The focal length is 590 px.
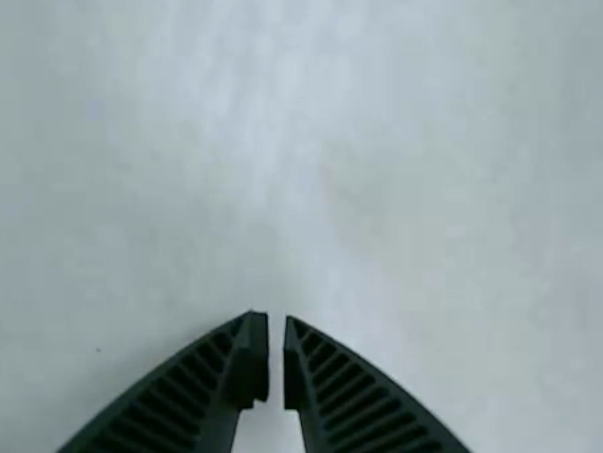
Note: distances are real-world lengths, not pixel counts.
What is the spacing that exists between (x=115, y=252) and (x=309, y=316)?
0.047 m

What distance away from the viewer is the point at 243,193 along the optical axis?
0.443 ft

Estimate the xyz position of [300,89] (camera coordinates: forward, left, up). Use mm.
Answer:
(135, 0, 31)

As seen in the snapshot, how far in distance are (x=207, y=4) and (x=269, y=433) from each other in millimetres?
98

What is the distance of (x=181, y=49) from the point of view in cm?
13.7

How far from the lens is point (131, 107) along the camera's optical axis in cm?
13.8

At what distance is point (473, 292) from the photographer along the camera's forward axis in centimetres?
13.0

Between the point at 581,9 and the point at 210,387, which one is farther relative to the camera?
the point at 581,9

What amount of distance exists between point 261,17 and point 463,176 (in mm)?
57

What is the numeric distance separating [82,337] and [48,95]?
5.7 cm

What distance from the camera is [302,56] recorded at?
0.443ft

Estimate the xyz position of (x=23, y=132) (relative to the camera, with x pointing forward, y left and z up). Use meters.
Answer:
(0.140, 0.065, 0.022)

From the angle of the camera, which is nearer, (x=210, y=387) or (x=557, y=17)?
(x=210, y=387)

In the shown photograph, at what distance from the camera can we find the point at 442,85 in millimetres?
132

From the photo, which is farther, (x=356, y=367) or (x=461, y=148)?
(x=461, y=148)

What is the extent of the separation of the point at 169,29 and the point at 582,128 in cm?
9.4

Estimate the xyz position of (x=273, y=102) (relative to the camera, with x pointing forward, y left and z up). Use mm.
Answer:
(135, 6, 28)

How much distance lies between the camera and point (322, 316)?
0.133 m

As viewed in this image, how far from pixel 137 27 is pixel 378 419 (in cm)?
10.1

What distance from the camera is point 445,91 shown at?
5.19 inches

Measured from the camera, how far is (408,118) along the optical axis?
0.132m
